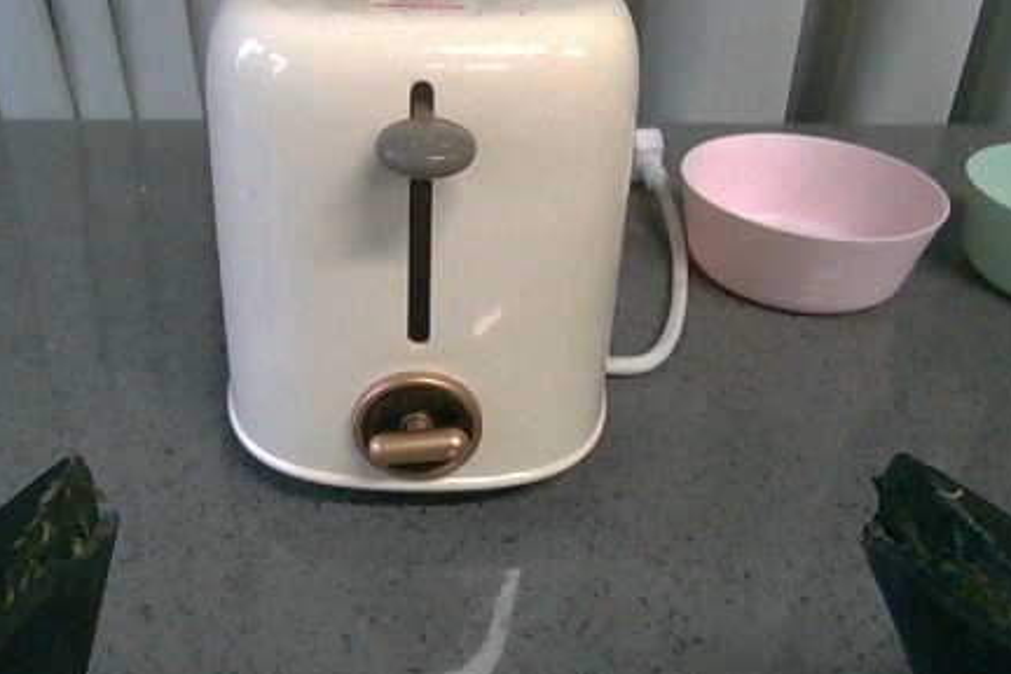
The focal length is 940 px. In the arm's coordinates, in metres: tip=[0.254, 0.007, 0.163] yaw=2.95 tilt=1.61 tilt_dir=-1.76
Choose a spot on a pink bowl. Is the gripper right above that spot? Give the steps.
Pink bowl: at (766, 230)
Where the gripper would land: below the image
Gap right in the image ~ 0.154 m
Gap up in the image ~ 0.278 m
Image right, in the arm's axes = (cos(yaw), sin(yaw)) = (cos(2.95), sin(2.95)) = (-0.982, 0.190)
Image up, in the arm's axes = (-sin(yaw), cos(yaw)) = (-0.190, -0.982)
Move = gap right * image right + gap up * image up = 0.154 * (-0.982, 0.190) + 0.278 * (-0.190, -0.982) = (-0.204, -0.244) m
Goal = tip + move = (0.254, 0.007) + (-0.204, -0.244) = (0.050, -0.237) m
Distance to move = sqrt((-0.204)**2 + (-0.244)**2) = 0.318 m
Lined up (within 0.02 m)? 0.318 >= 0.02, so no
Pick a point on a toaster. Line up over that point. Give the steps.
Toaster: at (422, 132)
Where the gripper would land: below the image
Gap right in the image ~ 0.000 m
Gap up in the image ~ 0.131 m
Image right, in the arm's axes = (cos(yaw), sin(yaw)) = (cos(2.95), sin(2.95)) = (-0.982, 0.190)
Image up, in the arm's axes = (-sin(yaw), cos(yaw)) = (-0.190, -0.982)
Move = gap right * image right + gap up * image up = 0.000 * (-0.982, 0.190) + 0.131 * (-0.190, -0.982) = (-0.025, -0.129) m
Goal = tip + move = (0.254, 0.007) + (-0.025, -0.129) = (0.229, -0.122) m
Distance to move = sqrt((-0.025)**2 + (-0.129)**2) = 0.131 m
Lined up to begin with (within 0.02 m)? 0.131 >= 0.02, so no
